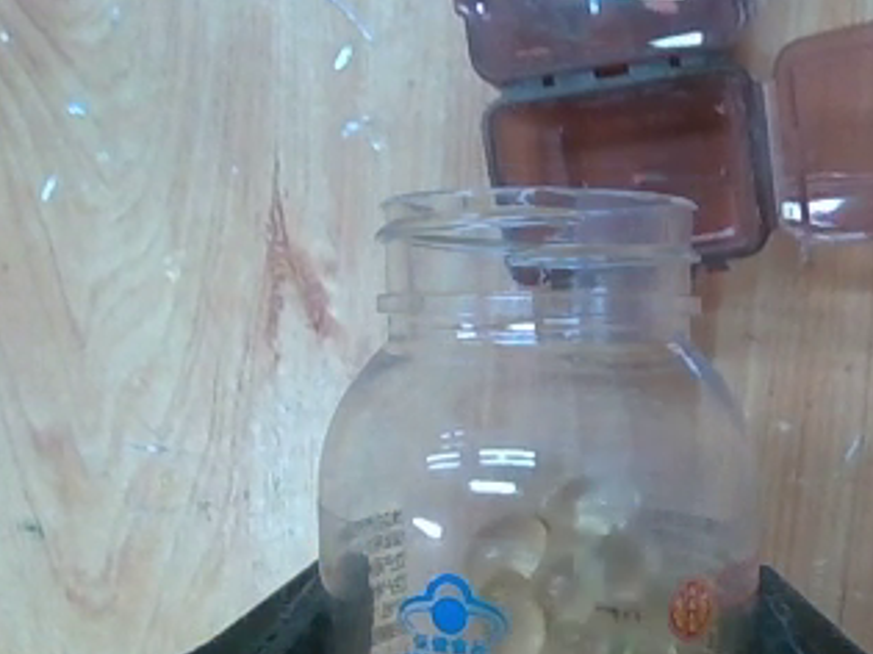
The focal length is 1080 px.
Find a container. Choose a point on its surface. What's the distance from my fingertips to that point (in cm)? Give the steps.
Where the fingertips would meet: at (546, 592), depth ≈ 14.9 cm
Container: at (536, 483), depth ≈ 10.5 cm
Forward = object depth - fingertip depth = 10.5 - 14.9 = -4.4 cm
Right of the fingertips ≈ 0.1 cm
Down from the fingertips ≈ -1.6 cm
Distance = sqrt(forward^2 + right^2 + down^2) = sqrt((-4.4)^2 + 0.1^2 + (-1.6)^2) = 4.7 cm
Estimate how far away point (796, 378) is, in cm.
17.6
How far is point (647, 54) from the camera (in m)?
0.145
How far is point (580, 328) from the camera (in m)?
0.110
